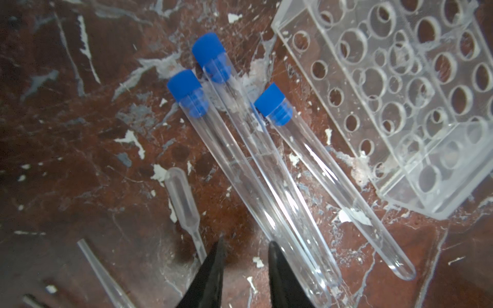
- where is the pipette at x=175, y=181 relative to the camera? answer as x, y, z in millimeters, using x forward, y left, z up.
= (102, 41, -15)
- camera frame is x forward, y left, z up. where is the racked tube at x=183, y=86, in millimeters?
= (90, 32, 33)
